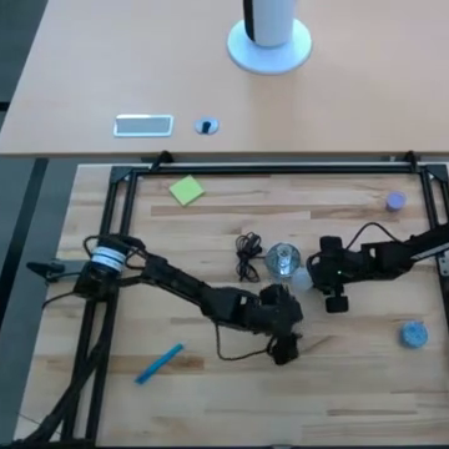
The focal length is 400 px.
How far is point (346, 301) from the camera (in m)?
0.97
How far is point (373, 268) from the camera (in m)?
0.88
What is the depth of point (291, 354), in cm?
87.5
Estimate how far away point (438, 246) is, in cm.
73.9
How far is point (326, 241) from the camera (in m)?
0.98
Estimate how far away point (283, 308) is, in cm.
81.2
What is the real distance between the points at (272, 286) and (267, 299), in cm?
3.5
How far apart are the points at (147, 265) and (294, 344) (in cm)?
38.9
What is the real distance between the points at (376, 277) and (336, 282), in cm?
12.1
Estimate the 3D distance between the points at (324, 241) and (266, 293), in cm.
19.3
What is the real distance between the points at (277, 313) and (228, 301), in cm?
10.1
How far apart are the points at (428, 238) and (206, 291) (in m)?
0.44
